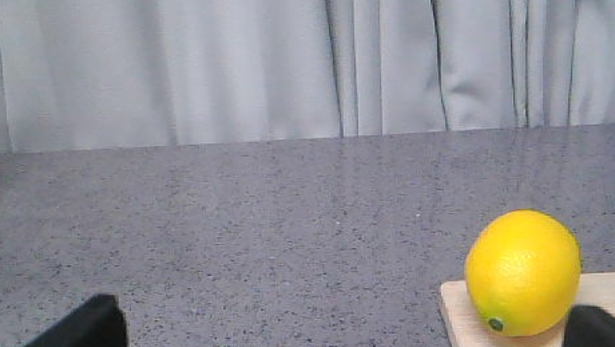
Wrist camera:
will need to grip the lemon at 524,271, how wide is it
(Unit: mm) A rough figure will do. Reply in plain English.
Roughly 68 millimeters.
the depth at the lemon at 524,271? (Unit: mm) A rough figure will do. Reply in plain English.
Around 380 millimeters.
